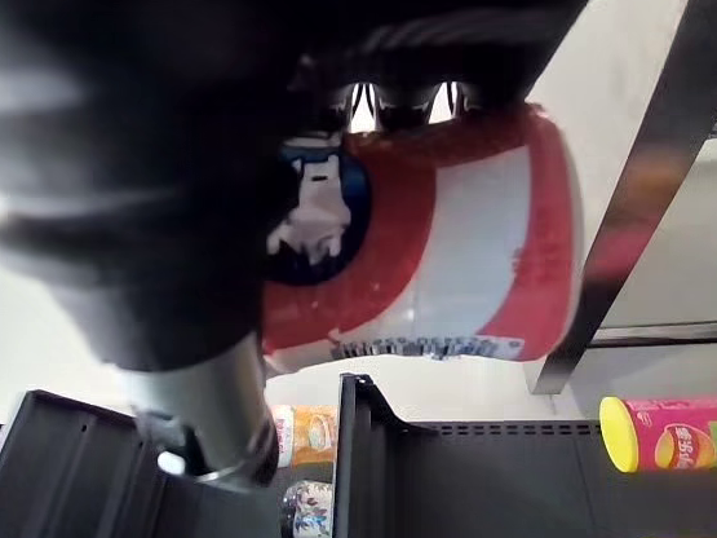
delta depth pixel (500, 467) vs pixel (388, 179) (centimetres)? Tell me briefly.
I'd say 44.4 cm.
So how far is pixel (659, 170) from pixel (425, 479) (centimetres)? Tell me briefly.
Roughly 45.2 cm.
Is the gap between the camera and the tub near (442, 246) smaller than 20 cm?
Yep.
